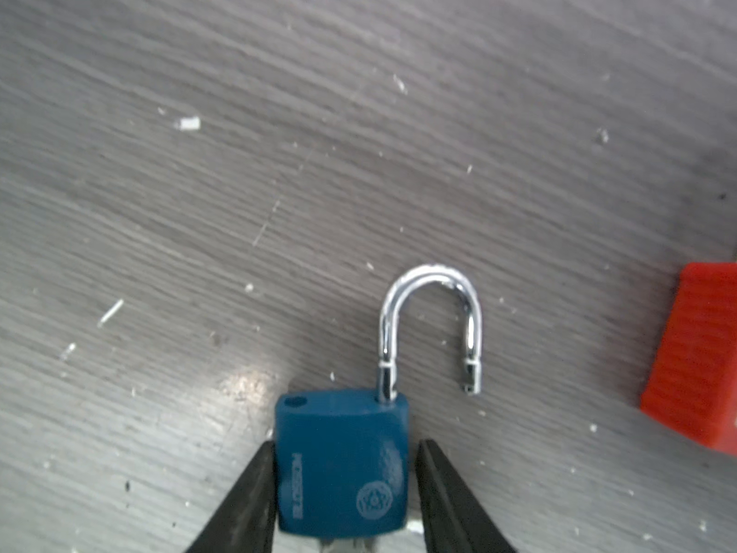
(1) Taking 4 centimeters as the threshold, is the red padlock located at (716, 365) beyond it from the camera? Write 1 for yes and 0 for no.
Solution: 1
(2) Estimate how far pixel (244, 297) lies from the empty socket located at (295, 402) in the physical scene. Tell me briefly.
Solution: 3.3 centimeters
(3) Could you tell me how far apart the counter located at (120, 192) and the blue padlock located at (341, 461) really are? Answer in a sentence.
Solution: I'd say 9.5 centimeters.
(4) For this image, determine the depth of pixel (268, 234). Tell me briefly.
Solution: 9.1 centimeters.
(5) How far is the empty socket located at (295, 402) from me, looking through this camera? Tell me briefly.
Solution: Looks like 8.9 centimeters.
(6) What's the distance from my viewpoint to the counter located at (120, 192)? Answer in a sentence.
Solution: The depth is 8.7 centimeters.
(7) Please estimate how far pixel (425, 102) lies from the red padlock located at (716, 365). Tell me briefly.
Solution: Straight line: 10.0 centimeters.
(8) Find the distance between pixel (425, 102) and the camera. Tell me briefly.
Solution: Depth: 9.1 centimeters.
